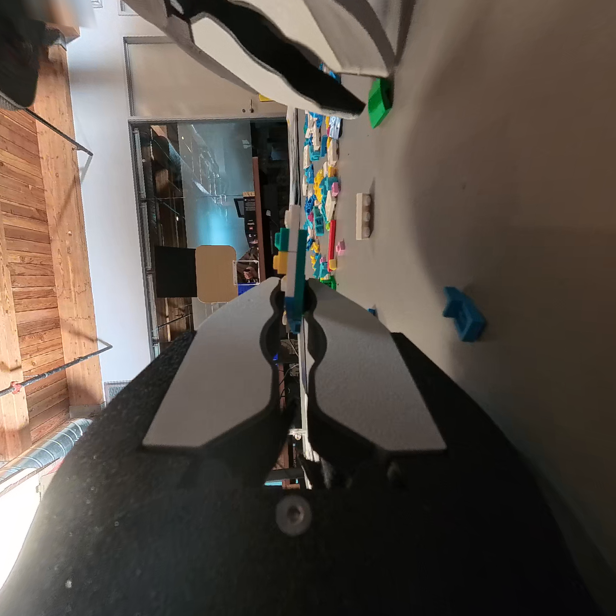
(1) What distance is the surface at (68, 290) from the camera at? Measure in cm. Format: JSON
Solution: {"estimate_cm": 360.3}
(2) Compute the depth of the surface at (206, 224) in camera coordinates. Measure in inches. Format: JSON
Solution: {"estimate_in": 153.9}
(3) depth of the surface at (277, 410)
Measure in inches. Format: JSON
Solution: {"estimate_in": 3.0}
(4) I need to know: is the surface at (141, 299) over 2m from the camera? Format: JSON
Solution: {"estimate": true}
